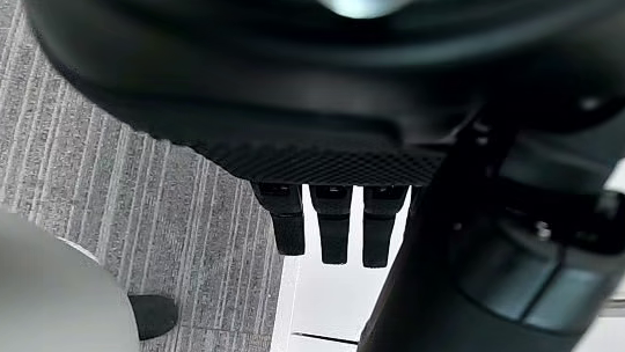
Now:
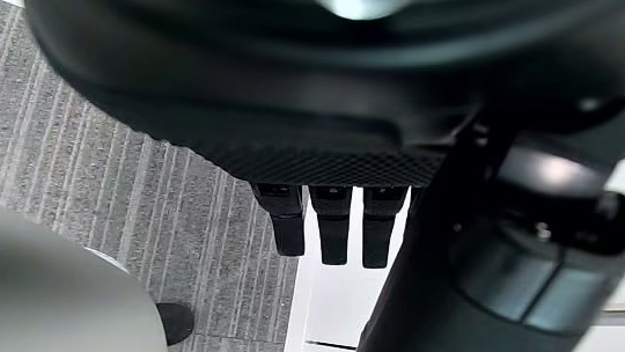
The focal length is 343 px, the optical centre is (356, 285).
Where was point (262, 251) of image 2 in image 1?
[247, 242]
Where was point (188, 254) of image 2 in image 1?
[170, 244]
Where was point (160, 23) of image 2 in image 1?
on the gripper
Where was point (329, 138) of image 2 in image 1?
on the gripper
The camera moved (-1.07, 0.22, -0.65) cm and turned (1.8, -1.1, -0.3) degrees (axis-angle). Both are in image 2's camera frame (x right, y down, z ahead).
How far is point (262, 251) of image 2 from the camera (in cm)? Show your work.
Match in image 1: (247, 242)
Lens distortion: small
With the camera's turn undone = (247, 242) rotated by (-1.8, 1.1, 0.3) degrees = (255, 253)
Disparity in x = 255 - 262 = -7 px, too small to triangulate
Estimated depth ≈ 62.3 cm
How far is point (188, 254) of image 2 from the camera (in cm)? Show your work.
Match in image 1: (170, 244)
Lens distortion: small
With the camera's turn undone = (170, 244) rotated by (-1.8, 1.1, 0.3) degrees = (179, 254)
Disparity in x = 179 - 188 = -9 px, too small to triangulate
Estimated depth ≈ 56.6 cm
